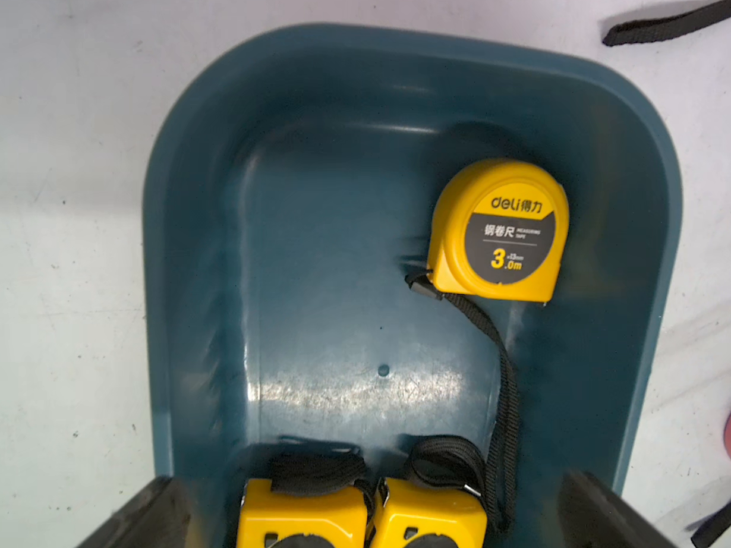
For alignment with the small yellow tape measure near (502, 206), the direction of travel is right.
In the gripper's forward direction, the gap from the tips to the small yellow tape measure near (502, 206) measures 8.6 cm.
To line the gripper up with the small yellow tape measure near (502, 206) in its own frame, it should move 5.6 cm to the right and 3.6 cm up.
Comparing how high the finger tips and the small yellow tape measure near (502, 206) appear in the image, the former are lower.
